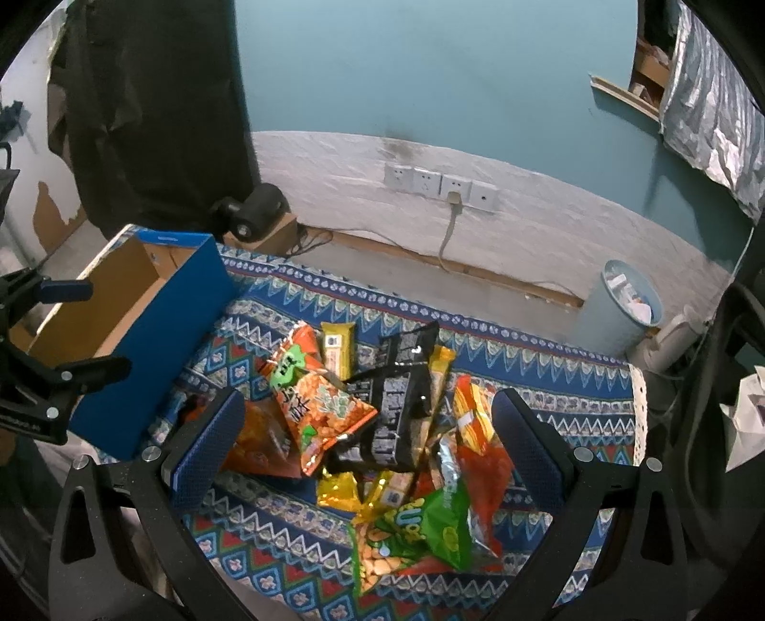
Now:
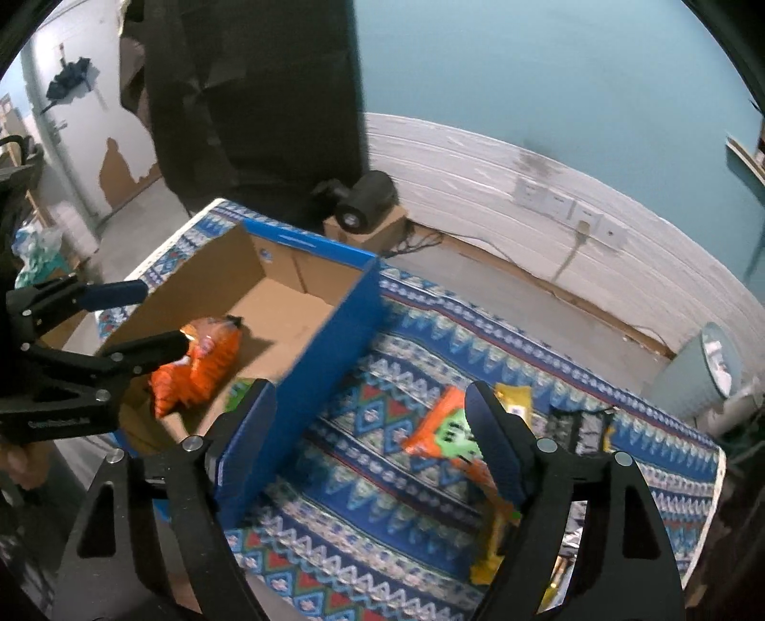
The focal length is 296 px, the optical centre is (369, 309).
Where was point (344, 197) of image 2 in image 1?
[236, 210]
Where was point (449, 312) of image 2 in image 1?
[282, 274]
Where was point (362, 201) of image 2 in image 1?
[252, 212]
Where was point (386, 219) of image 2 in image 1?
[276, 226]
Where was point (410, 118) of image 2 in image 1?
[287, 131]
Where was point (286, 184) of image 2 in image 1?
[184, 206]
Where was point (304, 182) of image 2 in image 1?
[200, 203]
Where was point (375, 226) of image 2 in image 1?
[266, 233]
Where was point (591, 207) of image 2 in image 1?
[459, 177]
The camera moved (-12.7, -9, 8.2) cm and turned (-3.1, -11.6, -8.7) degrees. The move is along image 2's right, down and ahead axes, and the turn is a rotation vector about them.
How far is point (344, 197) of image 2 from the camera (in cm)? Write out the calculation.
Match in image 1: (236, 210)
Lens distortion: too large to triangulate
Depth ~ 84.4 cm
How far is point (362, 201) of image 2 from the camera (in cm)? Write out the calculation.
Match in image 1: (252, 212)
Lens distortion: too large to triangulate
Depth ~ 83.2 cm
